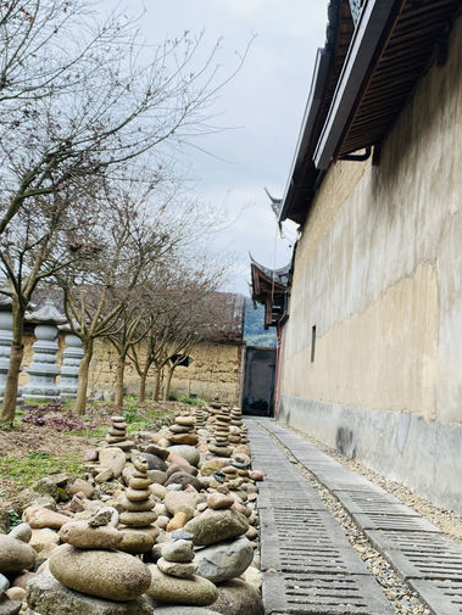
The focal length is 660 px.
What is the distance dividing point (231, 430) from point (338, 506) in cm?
367

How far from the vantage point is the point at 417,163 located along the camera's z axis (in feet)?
21.3

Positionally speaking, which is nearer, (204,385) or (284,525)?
(284,525)

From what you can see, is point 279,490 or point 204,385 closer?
point 279,490

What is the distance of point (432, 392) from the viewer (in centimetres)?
543

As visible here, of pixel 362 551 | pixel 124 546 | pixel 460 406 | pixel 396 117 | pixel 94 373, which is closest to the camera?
pixel 124 546

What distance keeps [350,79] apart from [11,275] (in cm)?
500

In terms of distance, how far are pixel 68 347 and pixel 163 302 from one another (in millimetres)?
3168

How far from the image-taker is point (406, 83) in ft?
22.3

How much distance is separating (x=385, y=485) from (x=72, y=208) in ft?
18.3

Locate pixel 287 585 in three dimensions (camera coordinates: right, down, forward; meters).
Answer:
(0.26, 1.27, 2.94)

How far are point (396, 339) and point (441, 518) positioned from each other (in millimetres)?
2599

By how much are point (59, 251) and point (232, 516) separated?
805 centimetres

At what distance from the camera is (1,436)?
281 inches

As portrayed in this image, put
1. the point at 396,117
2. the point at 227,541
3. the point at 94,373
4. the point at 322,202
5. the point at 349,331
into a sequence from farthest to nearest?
the point at 94,373
the point at 322,202
the point at 349,331
the point at 396,117
the point at 227,541

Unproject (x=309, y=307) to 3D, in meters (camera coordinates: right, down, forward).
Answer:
(1.83, 0.02, 15.48)

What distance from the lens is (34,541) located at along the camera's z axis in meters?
3.41

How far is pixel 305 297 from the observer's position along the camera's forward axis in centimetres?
1653

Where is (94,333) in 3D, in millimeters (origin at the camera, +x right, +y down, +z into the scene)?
(-2445, 477, 12004)

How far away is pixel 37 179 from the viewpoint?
7072mm

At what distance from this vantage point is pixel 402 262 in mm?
6868

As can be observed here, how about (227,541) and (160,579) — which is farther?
(227,541)

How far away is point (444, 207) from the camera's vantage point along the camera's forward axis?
216 inches
